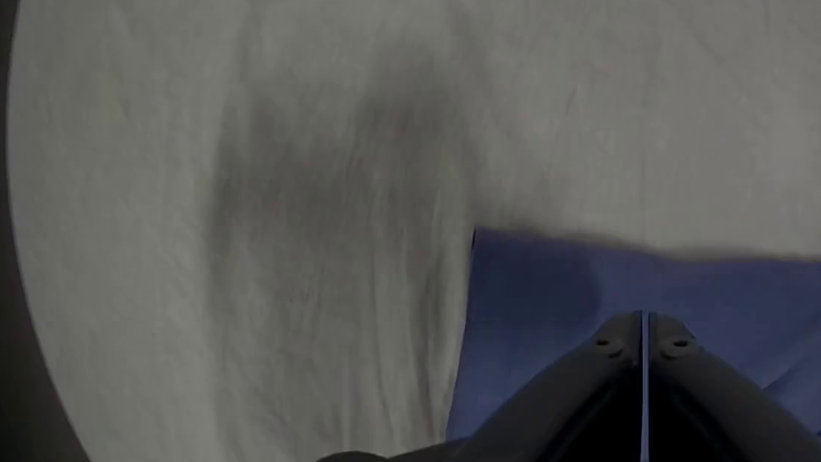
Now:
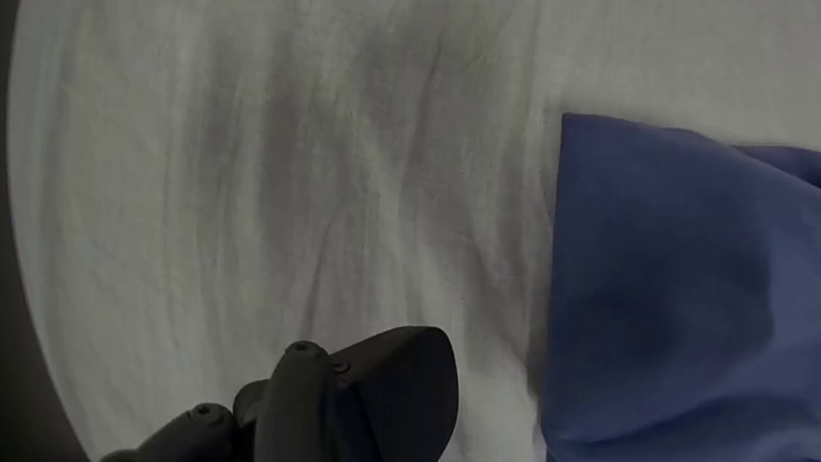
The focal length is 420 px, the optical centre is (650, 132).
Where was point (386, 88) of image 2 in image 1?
[553, 215]
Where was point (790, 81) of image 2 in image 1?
[801, 202]
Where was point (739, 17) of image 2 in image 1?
[768, 155]
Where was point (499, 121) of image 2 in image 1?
[627, 239]
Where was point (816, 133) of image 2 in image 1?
[818, 239]
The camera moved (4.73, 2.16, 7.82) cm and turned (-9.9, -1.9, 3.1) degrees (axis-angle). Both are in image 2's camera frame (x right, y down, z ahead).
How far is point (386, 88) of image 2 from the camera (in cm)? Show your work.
Match in image 1: (553, 215)
Lens distortion: too large to triangulate
Estimated depth ≈ 11.8 cm
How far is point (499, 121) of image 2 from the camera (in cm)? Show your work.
Match in image 1: (627, 239)
Lens distortion: small
With the camera's turn undone = (627, 239) rotated by (9.9, 1.9, -3.1) degrees = (645, 165)
Parallax in x = 645 - 499 = 146 px
Pixels from centre = 645 - 650 = -5 px
Depth = (focal length · move right - pixels from centre · move ahead) / parallax = (420 · 4.73 - (-5) · 7.82) / 146 = (1986.6 - (-39.1)) / 146 = 2025.7 / 146 = 13.9 cm
